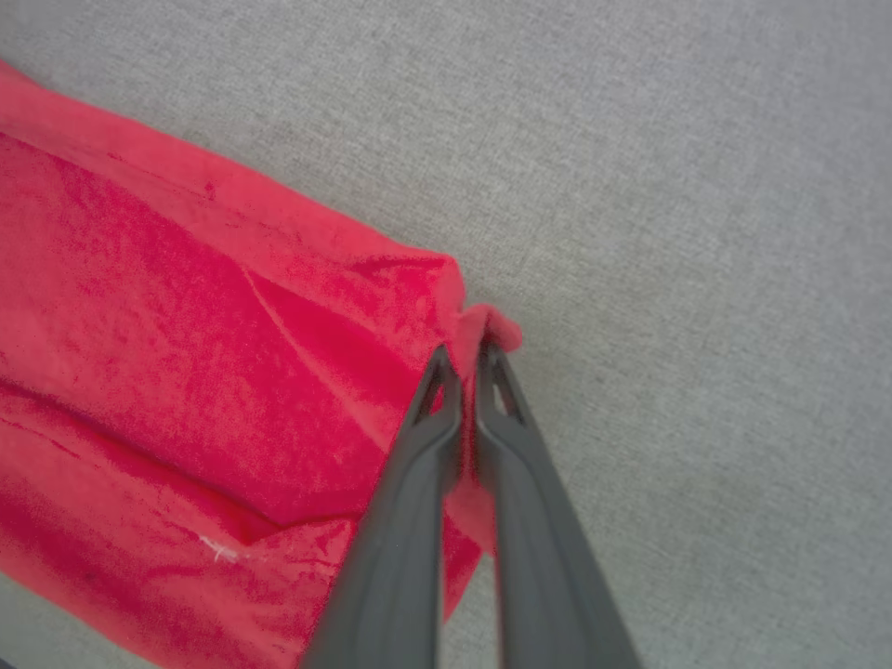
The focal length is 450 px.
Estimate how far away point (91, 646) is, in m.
0.170
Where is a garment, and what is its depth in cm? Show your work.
Position in the image: (146, 353)
Edges: (3, 571), (204, 150)
Apparent span = √((204 − 3)² + (571 − 150)²) = 467 px
Physical span ≈ 17.4 cm
Depth = focal length × physical span ÷ apparent span = 450 × 17.4 ÷ 467 = 16.8 cm
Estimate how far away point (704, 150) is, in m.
0.179
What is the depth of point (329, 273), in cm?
16.5
